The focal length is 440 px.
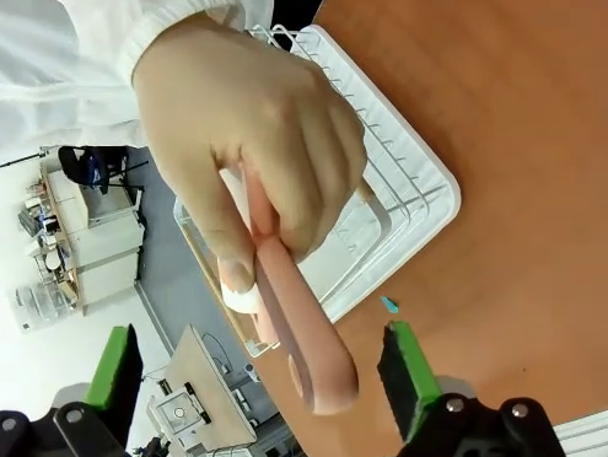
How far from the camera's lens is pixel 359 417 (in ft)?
2.572

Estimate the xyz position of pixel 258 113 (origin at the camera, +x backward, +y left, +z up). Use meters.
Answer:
(-0.206, 0.021, 0.055)

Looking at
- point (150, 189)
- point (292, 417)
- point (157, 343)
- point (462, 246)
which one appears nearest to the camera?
point (462, 246)

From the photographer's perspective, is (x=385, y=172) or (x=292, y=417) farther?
(x=292, y=417)

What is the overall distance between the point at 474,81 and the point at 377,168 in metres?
0.157

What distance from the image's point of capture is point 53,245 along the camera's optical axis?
3993 millimetres

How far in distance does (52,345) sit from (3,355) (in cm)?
58.6

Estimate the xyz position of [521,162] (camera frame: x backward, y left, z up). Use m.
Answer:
(-0.407, -0.219, 0.064)

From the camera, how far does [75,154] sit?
3622 mm

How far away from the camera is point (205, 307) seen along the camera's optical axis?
3.704 m

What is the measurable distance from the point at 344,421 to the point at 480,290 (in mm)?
477

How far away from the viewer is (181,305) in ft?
13.990

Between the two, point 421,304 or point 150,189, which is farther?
point 150,189

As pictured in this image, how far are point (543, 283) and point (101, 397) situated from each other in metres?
0.448

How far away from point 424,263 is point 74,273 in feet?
14.630

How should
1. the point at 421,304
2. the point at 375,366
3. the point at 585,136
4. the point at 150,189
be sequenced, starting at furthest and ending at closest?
1. the point at 150,189
2. the point at 375,366
3. the point at 421,304
4. the point at 585,136

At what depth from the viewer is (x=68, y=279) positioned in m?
4.292

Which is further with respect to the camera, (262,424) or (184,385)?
(184,385)

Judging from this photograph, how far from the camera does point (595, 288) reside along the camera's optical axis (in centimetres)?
37.6

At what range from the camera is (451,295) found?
534 millimetres

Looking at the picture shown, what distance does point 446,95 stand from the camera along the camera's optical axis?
45.0 centimetres

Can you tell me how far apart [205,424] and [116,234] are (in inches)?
104.67

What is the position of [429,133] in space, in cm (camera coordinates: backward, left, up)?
(-48.4, -14.3, 10.7)
